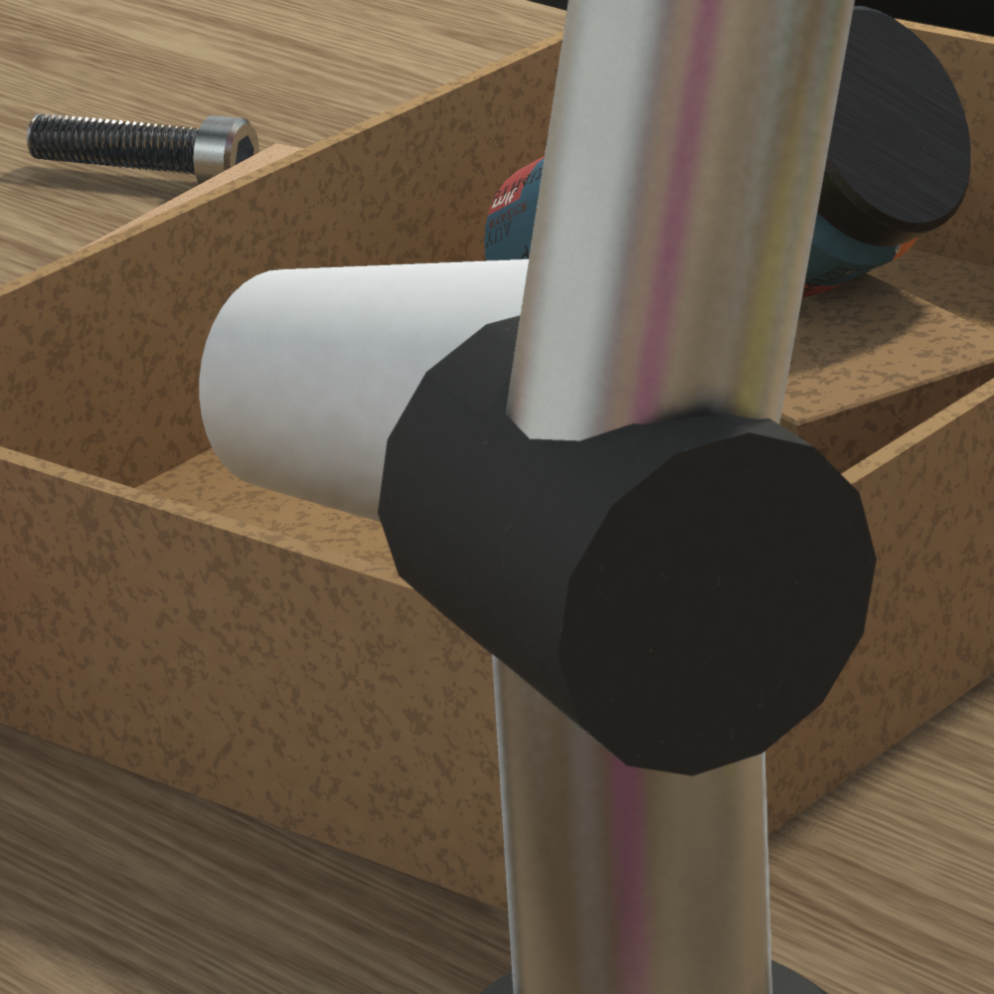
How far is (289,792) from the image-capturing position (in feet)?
3.025

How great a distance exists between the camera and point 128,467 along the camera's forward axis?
3.594ft

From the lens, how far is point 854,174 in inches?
40.46

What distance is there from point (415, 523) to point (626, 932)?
3.37 inches

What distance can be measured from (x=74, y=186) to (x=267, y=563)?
46.0 cm

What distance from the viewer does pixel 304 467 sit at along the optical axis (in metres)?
0.943

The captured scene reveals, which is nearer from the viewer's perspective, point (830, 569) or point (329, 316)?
point (830, 569)

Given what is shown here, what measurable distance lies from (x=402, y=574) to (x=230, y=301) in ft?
0.753

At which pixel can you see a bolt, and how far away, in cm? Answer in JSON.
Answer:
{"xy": [144, 143], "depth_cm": 132.0}

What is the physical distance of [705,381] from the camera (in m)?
0.694

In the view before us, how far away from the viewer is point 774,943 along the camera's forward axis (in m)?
0.871

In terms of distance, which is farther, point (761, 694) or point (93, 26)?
point (93, 26)

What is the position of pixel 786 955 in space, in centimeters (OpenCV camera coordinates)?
(6.3, 10.0, 86.7)

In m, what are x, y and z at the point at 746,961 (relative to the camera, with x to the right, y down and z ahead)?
(0.047, 0.088, 0.750)

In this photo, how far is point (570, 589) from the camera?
68.3 cm

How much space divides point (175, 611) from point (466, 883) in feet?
0.315

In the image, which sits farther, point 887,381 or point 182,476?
point 182,476

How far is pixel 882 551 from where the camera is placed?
0.923m
